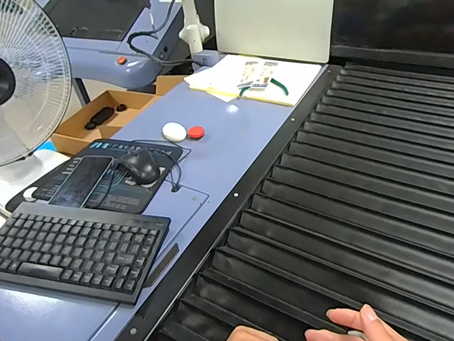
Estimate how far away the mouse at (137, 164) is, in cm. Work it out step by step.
Edge pixels: (130, 151), (154, 182)
Real size parallel to the image plane ≈ 7.9 cm
Size in the image = √((154 − 130)² + (182 − 151)²) = 39 px
Focal length ≈ 340 px
Distance from the camera = focal length × real size / size in the image = 340 × 7.9 / 39 = 68.9 cm
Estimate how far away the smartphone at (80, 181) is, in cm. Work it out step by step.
Edge pixels: (49, 203), (112, 157)
Real size parallel to the image plane ≈ 15.5 cm
Size in the image = √((112 − 49)² + (203 − 157)²) = 78 px
Distance from the camera = focal length × real size / size in the image = 340 × 15.5 / 78 = 67.6 cm
